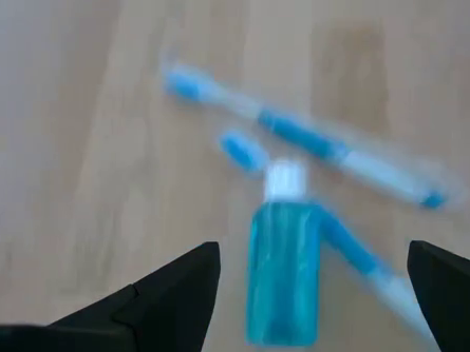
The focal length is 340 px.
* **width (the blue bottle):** 3.4 centimetres
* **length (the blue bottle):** 9.8 centimetres
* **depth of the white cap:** 19.6 centimetres
